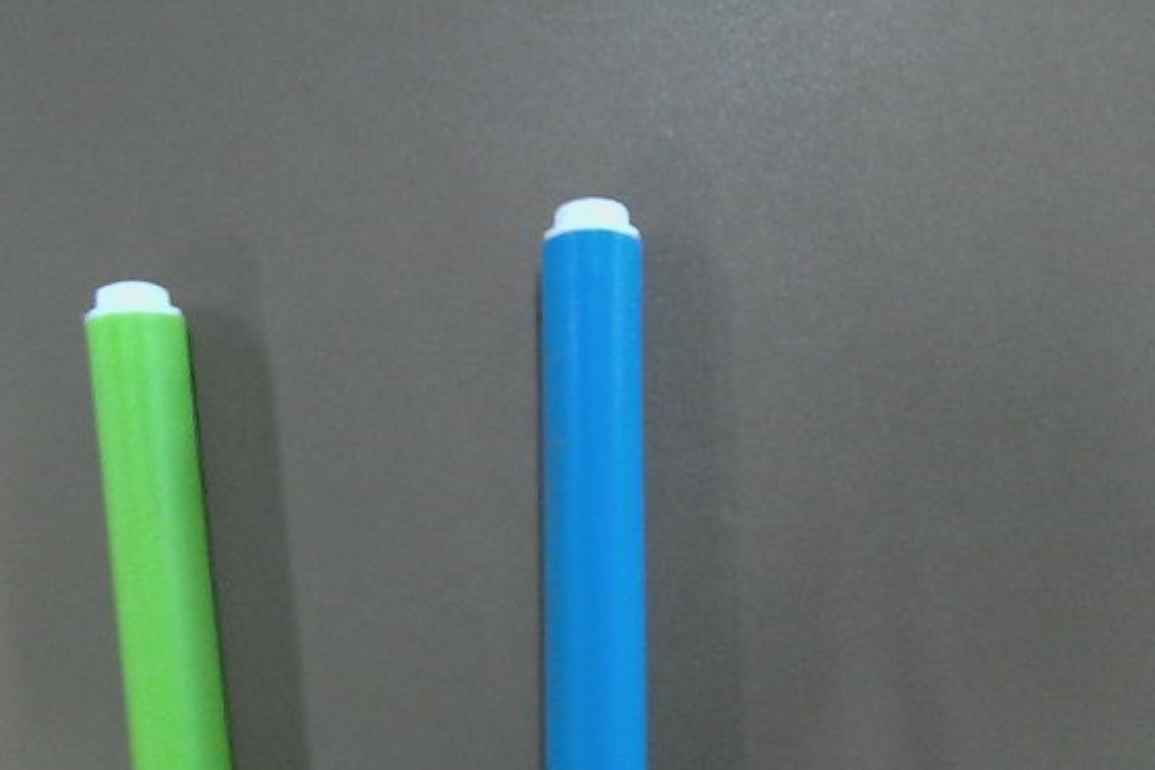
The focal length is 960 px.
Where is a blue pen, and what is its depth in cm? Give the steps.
Position in the image: (597, 551)
Edge pixels: (545, 561), (643, 560)
Size in pixels = sqrt((643 - 545)^2 + (561 - 560)^2) = 98 px
True size ≈ 1.4 cm
Distance = focal length * true size / size in pixels = 960 * 1.4 / 98 = 13.7 cm
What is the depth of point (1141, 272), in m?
0.147
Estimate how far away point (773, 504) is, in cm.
15.2
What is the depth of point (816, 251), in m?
0.152
